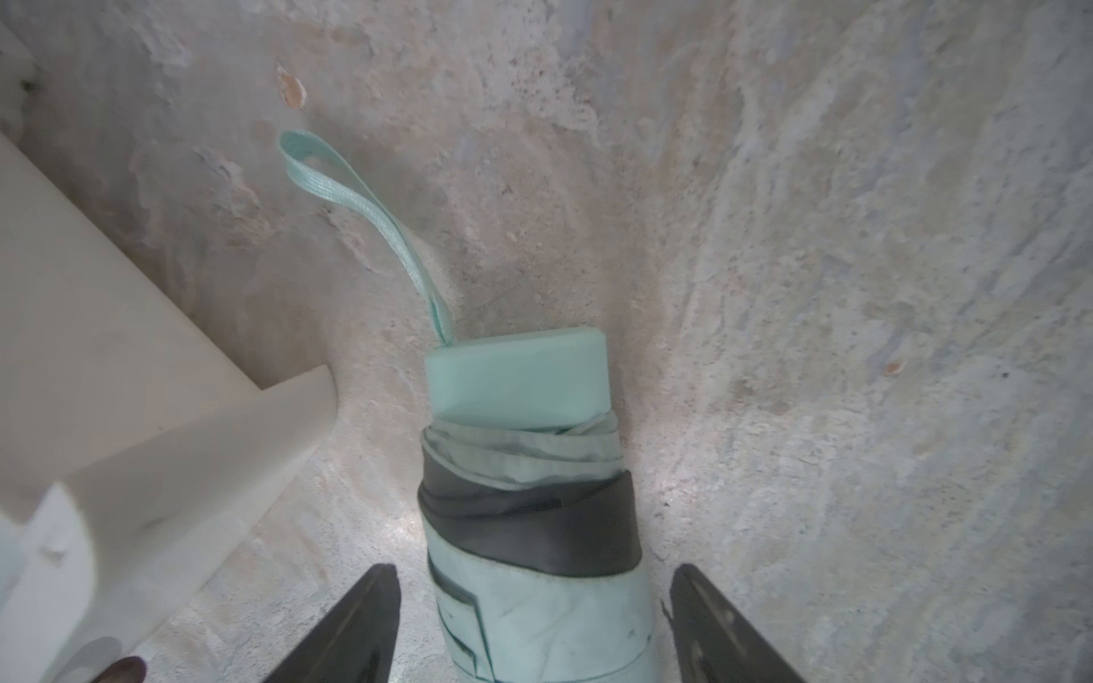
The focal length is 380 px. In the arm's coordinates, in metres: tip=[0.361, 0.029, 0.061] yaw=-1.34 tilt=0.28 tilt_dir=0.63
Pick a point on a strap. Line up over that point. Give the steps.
Strap: pixel (301, 145)
Where the gripper would land: (547, 479)
Gap right in the image ≈ -0.080 m
Gap up in the image ≈ 0.106 m
Image right, in the arm's axes = (cos(yaw), sin(yaw)) = (cos(-1.34), sin(-1.34)) = (0.229, -0.973)
Image up, in the arm's axes = (-sin(yaw), cos(yaw)) = (0.973, 0.229)
Move = gap right * image right + gap up * image up = -0.080 * (0.229, -0.973) + 0.106 * (0.973, 0.229) = (0.085, 0.102) m
New position = tip + move = (0.361, 0.029) + (0.085, 0.102) = (0.446, 0.131) m
Distance to move = sqrt(0.085^2 + 0.102^2) = 0.133 m
Lined up to begin with (within 0.02 m)? 0.133 >= 0.02, so no
